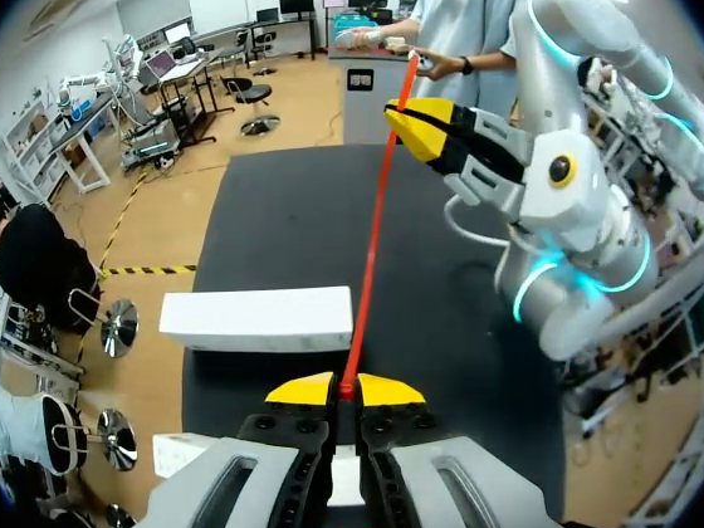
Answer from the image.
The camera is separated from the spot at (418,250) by 511 millimeters.
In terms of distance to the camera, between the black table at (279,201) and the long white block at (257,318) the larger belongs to the black table.
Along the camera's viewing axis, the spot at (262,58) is 3411 millimeters out.
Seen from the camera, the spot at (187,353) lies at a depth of 388 millimeters.
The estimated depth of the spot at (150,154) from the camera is 1802 millimeters.
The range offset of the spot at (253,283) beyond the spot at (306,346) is 94 millimeters.
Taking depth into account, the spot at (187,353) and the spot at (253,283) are 182 millimeters apart.
